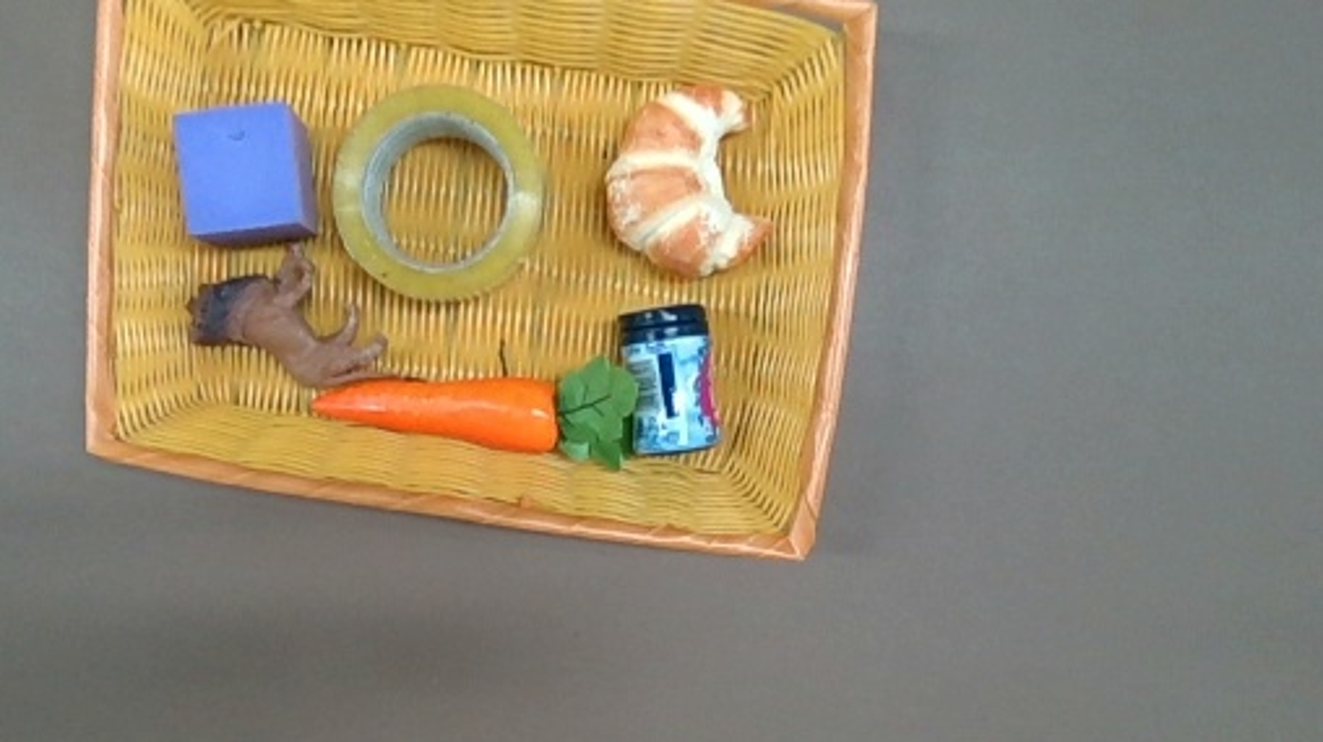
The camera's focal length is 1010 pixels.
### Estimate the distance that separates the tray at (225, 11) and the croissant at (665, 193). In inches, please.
10.6 inches

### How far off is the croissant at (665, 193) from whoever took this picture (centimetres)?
53.0 centimetres

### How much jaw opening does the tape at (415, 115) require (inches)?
4.4 inches

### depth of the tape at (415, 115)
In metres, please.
0.531 metres

